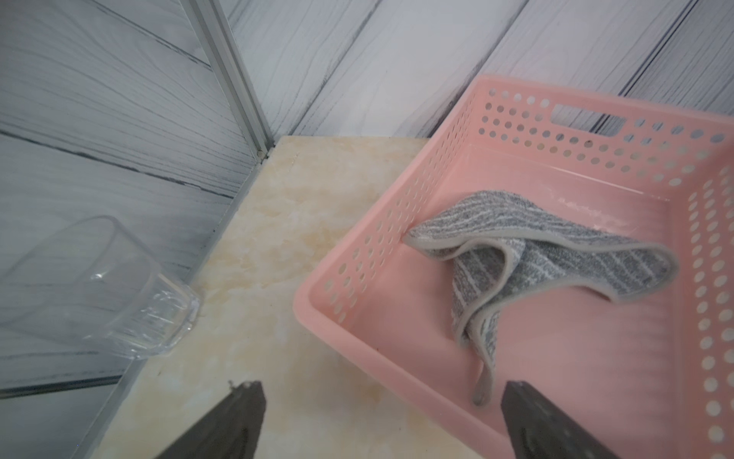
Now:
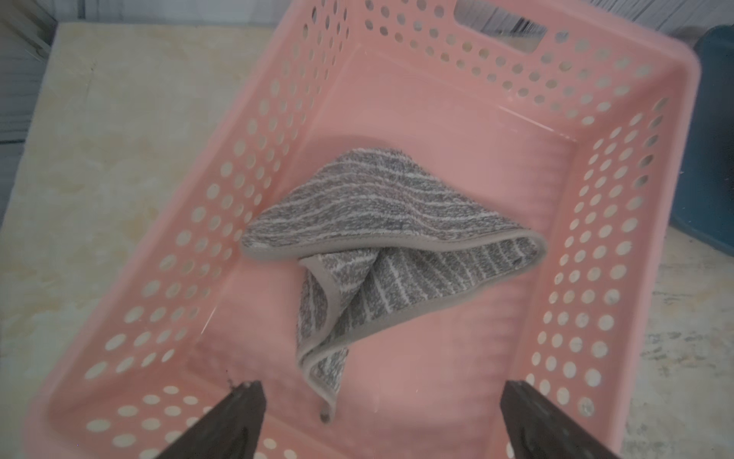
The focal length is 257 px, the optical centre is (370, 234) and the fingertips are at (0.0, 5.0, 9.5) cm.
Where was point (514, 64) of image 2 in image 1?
[600, 145]
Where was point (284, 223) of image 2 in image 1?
[439, 229]
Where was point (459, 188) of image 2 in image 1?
[573, 221]
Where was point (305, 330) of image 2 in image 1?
[470, 296]
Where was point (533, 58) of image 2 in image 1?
[616, 139]
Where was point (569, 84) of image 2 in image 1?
[652, 154]
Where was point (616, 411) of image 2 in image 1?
out of view
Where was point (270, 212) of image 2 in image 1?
[426, 223]
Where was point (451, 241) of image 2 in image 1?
[585, 245]
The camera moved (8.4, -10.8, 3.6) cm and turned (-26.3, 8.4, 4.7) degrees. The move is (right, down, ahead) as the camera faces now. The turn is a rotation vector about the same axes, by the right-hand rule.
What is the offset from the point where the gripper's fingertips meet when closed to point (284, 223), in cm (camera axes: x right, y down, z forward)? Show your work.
In image 1: (439, 229)
Lens distortion: small
Without the rotation = (439, 229) rotated by (26.3, -8.4, -4.7) degrees = (400, 98)
Shift in y = 98 - 223 = -125 px
Pixels from centre = 98 - 234 = -136 px
Depth = (focal length · move down - pixels from centre · move ahead) / shift = (257 · (-10.8) - (-136) · 3.6) / (-125) = (-2775.6 - (-489.6)) / (-125) = -2286 / (-125) = 18.3 cm
Right of the camera = (x - centre x) · depth / focal length = (284 - 370) · 18.3 / 257 = -6.1 cm
Down from the camera = (y - centre y) · depth / focal length = (223 - 234) · 18.3 / 257 = -0.8 cm
Offset = (right, down, depth) - fingertips = (-6.1, -0.8, 18.3) - (0.0, 5.0, 9.5) = (-6.1, -5.8, 8.8) cm
Between the fingers? no
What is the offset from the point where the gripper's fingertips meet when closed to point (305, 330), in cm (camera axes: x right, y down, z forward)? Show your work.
In image 1: (470, 296)
Lens distortion: small
Without the rotation = (470, 296) rotated by (26.3, -8.4, -4.7) degrees = (428, 169)
Shift in y = 169 - 330 = -161 px
Pixels from centre = 169 - 234 = -65 px
Depth = (focal length · move down - pixels from centre · move ahead) / shift = (257 · (-10.8) - (-65) · 3.6) / (-161) = (-2775.6 - (-234)) / (-161) = -2541.6 / (-161) = 15.8 cm
Right of the camera ≈ -4.0 cm
Down from the camera ≈ 5.5 cm
Offset = (right, down, depth) - fingertips = (-4.0, 5.5, 15.8) - (0.0, 5.0, 9.5) = (-4.0, 0.5, 6.3) cm
Between the fingers? no
